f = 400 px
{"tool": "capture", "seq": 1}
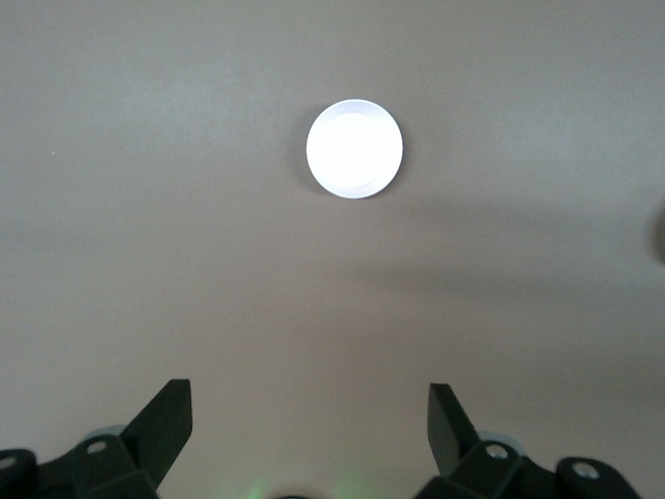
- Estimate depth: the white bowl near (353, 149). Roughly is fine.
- 0.53 m
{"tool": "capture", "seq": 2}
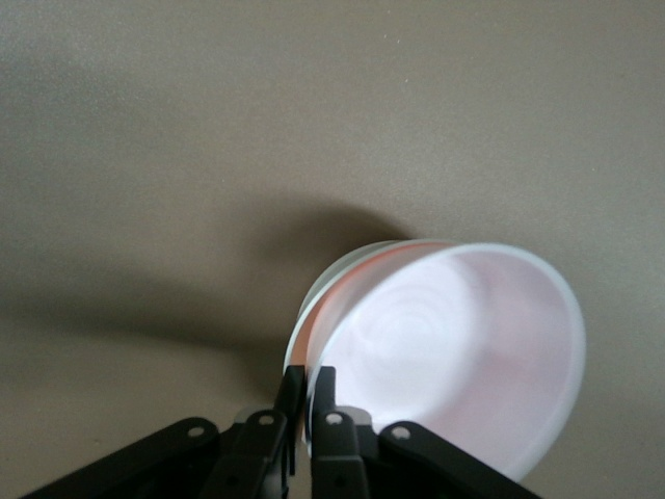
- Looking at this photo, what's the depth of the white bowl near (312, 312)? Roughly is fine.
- 0.18 m
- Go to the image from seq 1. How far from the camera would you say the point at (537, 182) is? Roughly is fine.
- 0.54 m
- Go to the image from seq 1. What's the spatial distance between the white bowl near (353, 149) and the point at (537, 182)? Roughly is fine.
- 0.25 m
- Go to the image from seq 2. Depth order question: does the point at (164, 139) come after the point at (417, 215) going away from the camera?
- no
